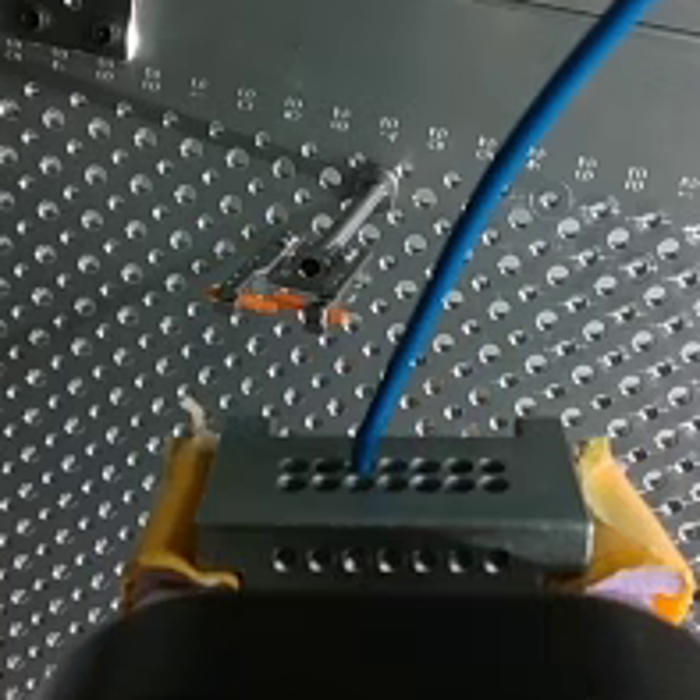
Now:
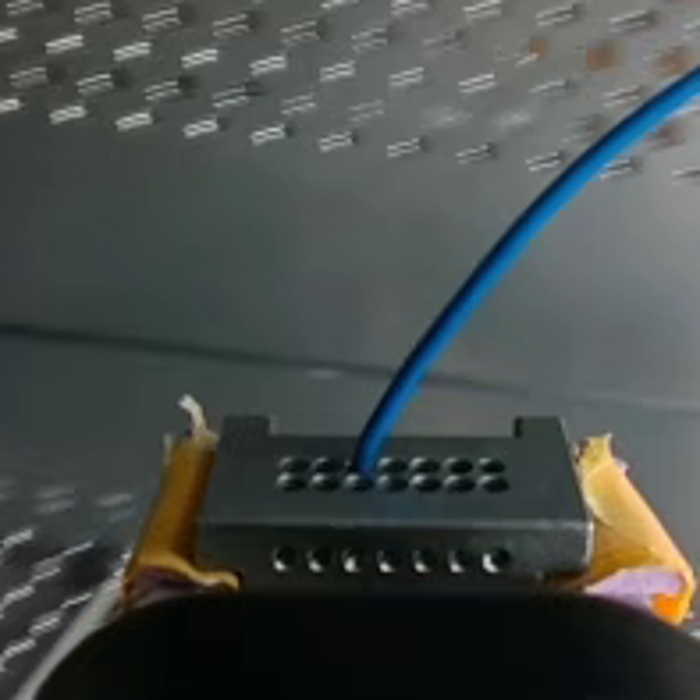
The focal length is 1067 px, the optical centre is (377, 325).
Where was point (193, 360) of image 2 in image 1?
[473, 4]
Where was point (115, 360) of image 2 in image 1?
[408, 0]
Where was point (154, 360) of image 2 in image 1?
[440, 2]
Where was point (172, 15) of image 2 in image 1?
out of view
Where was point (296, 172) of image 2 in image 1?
out of view
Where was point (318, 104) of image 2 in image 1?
out of view
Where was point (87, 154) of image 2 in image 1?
out of view
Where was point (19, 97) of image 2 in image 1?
out of view
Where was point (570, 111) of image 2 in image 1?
out of view
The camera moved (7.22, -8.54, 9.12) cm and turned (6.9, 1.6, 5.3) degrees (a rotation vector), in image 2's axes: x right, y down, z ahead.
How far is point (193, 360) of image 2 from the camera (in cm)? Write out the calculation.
Same point in image 1: (473, 4)
Lens distortion: small
Corrected for the turn = (473, 4) rotated by (-6.9, -1.6, -5.3) degrees = (417, 134)
Shift in y = 134 - 360 = -226 px
Pixels from centre = 134 - 325 = -191 px
Depth = (focal length × move down - pixels from centre × move ahead) / shift = (1067 × (-8.54) - (-191) × 9.12) / (-226) = (-9112.18 - (-1741.92)) / (-226) = -7370.26 / (-226) = 32.6 cm
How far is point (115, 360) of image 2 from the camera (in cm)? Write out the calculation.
Same point in image 1: (408, 0)
Lens distortion: small
Corrected for the turn = (408, 0) rotated by (-6.9, -1.6, -5.3) degrees = (354, 136)
Shift in x = 354 - 115 = 239 px
Pixels from centre = 354 - 377 = -23 px
Depth = (focal length × move right - pixels from centre × move ahead) / shift = (1067 × 7.22 - (-23) × 9.12) / 239 = (7703.74 - (-209.76)) / 239 = 7913.5 / 239 = 33.1 cm
